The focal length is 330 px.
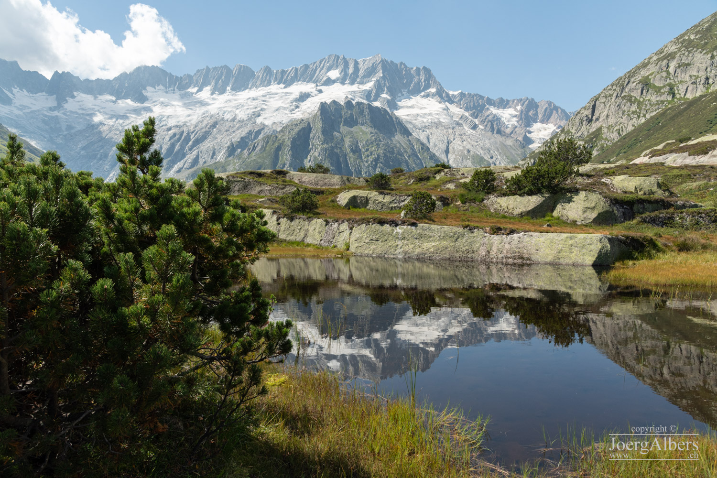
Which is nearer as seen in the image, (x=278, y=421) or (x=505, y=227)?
(x=278, y=421)

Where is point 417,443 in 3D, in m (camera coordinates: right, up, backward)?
(0.84, -2.95, -4.76)

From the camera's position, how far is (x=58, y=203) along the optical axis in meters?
2.91

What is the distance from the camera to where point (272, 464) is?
419 centimetres

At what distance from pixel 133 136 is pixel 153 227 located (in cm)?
256

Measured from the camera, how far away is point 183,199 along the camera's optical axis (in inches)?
150

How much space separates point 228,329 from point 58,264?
183 cm

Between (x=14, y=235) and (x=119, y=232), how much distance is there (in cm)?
118

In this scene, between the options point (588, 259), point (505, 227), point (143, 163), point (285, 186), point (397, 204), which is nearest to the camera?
point (143, 163)

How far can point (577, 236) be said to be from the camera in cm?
2681

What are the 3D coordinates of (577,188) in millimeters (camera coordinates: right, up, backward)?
(25132, 5783, -37875)

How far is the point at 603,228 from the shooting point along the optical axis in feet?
109

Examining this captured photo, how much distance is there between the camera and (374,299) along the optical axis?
52.3ft

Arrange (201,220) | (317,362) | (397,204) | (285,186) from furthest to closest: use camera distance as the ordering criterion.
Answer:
1. (285,186)
2. (397,204)
3. (317,362)
4. (201,220)

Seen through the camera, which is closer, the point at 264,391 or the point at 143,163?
the point at 264,391

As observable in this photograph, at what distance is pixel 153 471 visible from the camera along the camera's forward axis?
3324mm

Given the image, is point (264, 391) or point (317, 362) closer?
point (264, 391)

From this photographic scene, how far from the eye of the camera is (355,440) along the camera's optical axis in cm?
477

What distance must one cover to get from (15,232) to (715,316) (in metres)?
18.2

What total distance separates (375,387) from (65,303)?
18.7 ft

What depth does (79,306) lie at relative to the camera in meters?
2.99

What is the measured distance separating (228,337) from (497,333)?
362 inches

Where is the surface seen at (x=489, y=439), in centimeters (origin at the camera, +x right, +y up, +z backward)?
(207, -317, -521)
